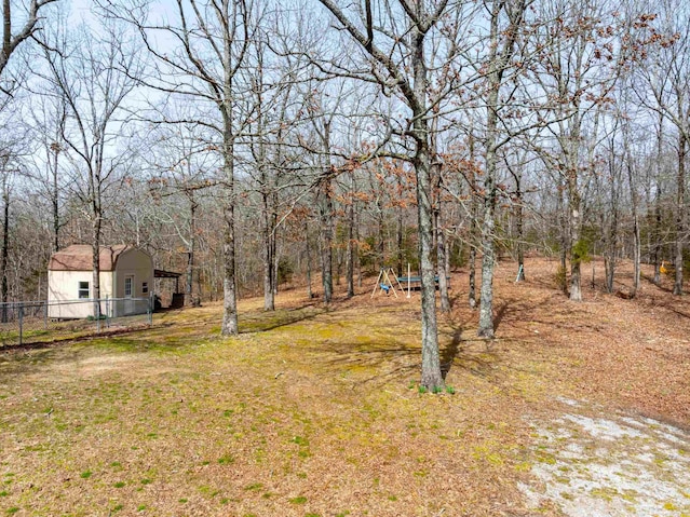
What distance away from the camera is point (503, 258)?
33.6 meters

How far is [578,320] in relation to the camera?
38.2ft

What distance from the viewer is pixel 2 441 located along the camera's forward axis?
4.34 metres

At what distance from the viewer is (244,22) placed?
9496mm

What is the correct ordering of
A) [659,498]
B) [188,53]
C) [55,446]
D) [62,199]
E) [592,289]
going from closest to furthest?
1. [659,498]
2. [55,446]
3. [188,53]
4. [592,289]
5. [62,199]

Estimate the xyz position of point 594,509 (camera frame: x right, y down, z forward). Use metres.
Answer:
(2.28, 2.30, 3.50)

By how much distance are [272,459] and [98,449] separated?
1963 mm

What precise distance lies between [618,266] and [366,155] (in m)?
28.4

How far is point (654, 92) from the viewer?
14996 mm

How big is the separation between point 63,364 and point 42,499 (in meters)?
5.34

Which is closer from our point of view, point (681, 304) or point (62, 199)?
point (681, 304)

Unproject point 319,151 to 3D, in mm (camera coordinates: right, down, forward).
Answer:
(-363, -1492, 5339)

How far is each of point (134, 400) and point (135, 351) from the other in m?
3.63

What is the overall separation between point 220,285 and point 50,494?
30074 mm

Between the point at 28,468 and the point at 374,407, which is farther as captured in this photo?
the point at 374,407

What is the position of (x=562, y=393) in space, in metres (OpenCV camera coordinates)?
(3.73, 2.32, 6.58)

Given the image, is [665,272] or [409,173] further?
[665,272]

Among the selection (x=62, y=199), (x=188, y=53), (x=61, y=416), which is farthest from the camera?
(x=62, y=199)

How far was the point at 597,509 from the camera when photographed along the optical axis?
11.5 ft

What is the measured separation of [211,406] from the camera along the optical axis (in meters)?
5.71

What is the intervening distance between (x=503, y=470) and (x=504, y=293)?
13.4m

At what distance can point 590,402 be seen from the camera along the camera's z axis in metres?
6.22

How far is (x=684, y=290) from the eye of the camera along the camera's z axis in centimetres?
1795
